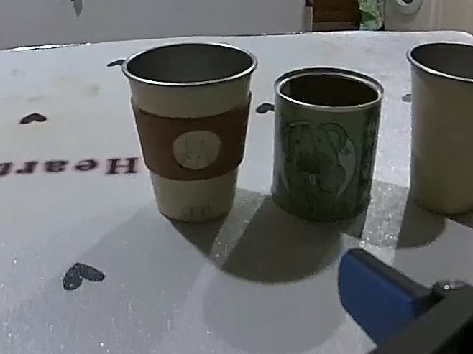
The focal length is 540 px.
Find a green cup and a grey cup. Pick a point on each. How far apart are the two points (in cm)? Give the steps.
Green cup: at (328, 110), depth: about 30.7 cm
Grey cup: at (464, 91), depth: about 28.3 cm
Offset in the image plane: about 8.2 cm
Depth offset = 30.7 - 28.3 = 2.4 cm
Straight-line distance = sqrt(offset in the image plane^2 + depth offset^2) = sqrt(8.2^2 + 2.4^2) = 8.5 cm
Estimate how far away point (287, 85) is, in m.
0.356
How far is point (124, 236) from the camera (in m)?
0.337
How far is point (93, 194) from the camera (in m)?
0.385
